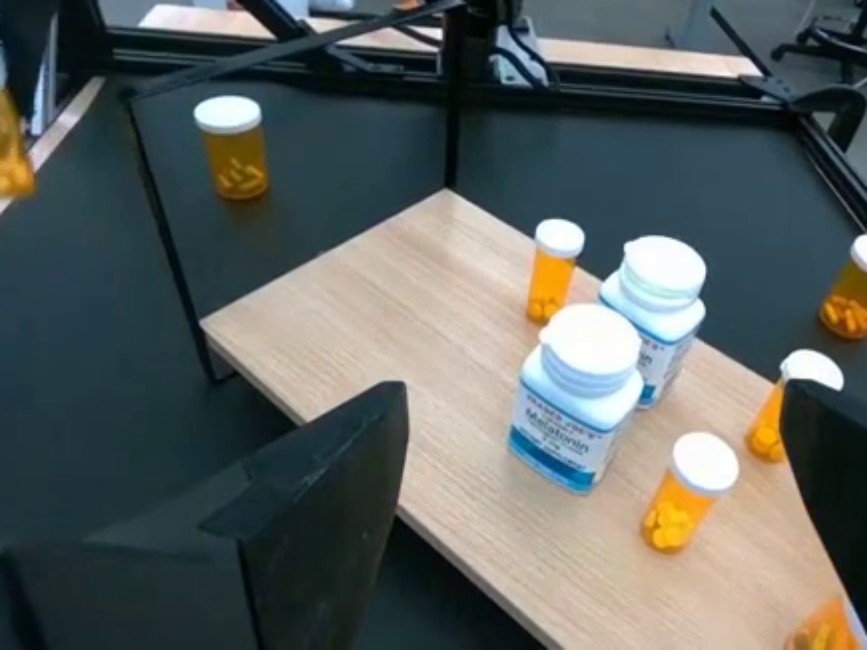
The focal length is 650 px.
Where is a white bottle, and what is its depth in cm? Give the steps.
Pixel: (578, 379)
Endpoints: (522, 366), (626, 418)
Size in pixels = sqrt((626 - 522)^2 + (418 - 366)^2) = 116 px
Real size ≈ 4.9 cm
Depth = focal length * real size / size in pixels = 650 * 4.9 / 116 = 27.5 cm
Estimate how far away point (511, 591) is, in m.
0.269
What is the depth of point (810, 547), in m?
0.301
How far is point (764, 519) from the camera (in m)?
0.309
